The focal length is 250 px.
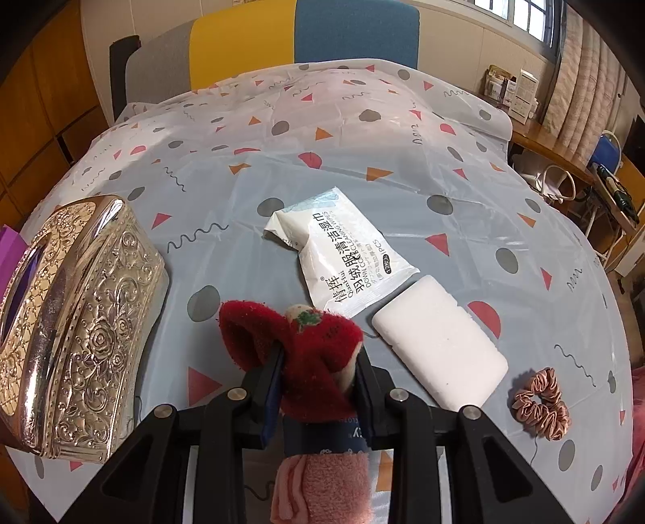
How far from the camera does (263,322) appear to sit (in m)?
0.105

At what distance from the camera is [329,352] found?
0.299 feet

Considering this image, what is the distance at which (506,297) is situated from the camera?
17.9 cm

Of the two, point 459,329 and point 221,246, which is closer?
point 459,329

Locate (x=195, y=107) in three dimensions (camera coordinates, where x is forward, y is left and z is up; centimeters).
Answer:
(48.4, 32.7, 46.9)

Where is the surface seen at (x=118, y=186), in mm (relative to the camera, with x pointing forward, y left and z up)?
(298, 339, 163)

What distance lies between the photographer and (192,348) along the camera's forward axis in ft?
0.530

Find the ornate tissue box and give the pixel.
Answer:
(81, 314)

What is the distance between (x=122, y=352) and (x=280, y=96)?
1.680ft

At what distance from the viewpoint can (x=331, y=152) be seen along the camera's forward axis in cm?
28.4

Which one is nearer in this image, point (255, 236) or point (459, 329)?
point (459, 329)

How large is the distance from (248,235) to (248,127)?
0.279 metres

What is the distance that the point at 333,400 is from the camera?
91 mm

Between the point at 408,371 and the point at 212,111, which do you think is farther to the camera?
the point at 212,111

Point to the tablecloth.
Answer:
(363, 160)

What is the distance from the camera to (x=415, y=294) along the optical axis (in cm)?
16.4

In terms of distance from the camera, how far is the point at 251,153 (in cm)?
30.4

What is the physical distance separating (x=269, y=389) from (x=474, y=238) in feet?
0.788

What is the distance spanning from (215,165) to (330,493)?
35.9 cm

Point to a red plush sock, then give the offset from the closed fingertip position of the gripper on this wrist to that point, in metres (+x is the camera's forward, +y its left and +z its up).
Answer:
(306,342), offset (-0.034, 0.005, 0.012)
